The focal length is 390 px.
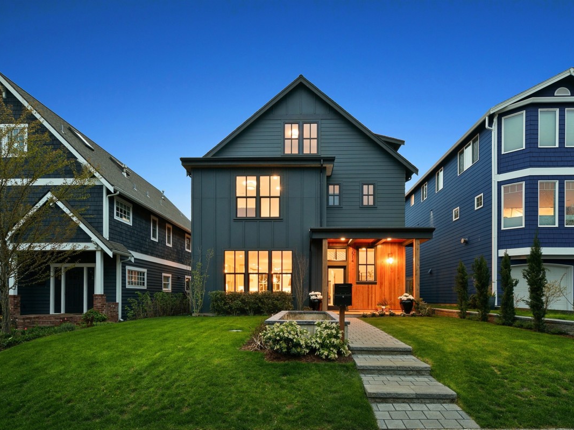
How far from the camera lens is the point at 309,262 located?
1603cm

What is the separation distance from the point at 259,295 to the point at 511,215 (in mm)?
10803

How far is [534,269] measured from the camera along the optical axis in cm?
1080

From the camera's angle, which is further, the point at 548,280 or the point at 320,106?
the point at 320,106

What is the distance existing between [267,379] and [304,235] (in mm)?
9843

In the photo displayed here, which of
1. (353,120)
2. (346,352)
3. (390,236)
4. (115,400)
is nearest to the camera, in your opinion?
(115,400)

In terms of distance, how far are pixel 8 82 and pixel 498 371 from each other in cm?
1926

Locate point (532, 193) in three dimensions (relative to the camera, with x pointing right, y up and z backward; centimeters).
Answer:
(978, 87, -1515)

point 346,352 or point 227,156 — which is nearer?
point 346,352

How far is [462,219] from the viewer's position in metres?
19.5

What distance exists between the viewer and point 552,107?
50.1 feet

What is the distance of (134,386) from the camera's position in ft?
21.6

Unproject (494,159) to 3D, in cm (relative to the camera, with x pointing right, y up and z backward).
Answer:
(873, 235, -1609)

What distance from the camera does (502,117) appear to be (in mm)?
15944

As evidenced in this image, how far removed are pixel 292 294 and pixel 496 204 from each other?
9259mm

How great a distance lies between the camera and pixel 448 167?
72.5 feet

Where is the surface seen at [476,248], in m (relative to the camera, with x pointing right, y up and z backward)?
(8.76, -1.53, -17.67)

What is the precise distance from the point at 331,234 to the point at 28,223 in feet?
33.4

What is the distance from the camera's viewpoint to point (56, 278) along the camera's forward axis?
16151mm

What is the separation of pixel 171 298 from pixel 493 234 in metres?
15.1

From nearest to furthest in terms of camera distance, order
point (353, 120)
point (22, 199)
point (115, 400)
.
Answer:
point (115, 400) → point (22, 199) → point (353, 120)

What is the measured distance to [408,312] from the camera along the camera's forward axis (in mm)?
14868

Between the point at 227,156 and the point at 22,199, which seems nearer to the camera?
the point at 22,199
